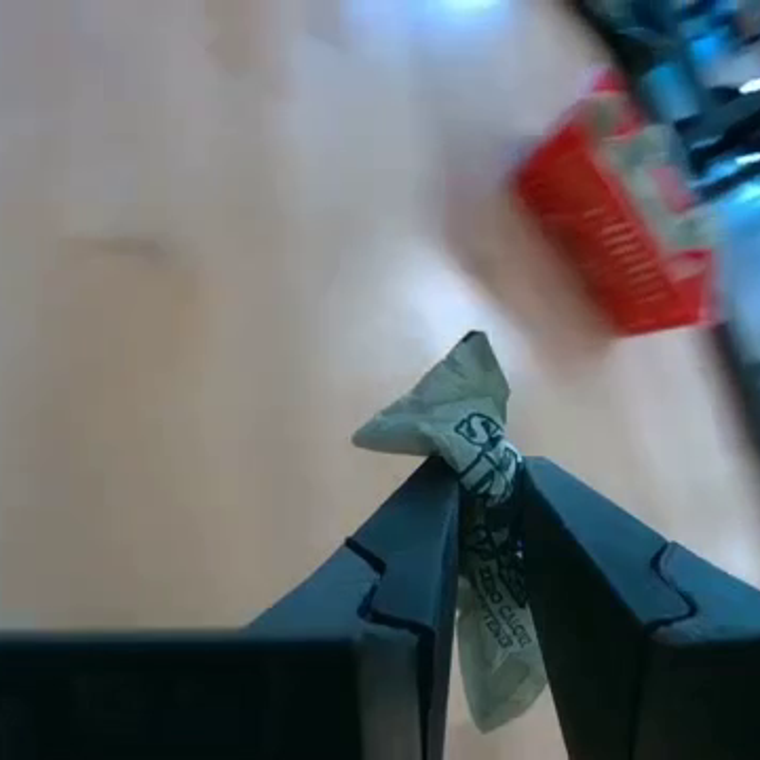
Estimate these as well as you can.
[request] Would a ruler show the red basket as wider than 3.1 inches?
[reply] Yes
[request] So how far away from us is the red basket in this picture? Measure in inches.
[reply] It's 14.7 inches away.
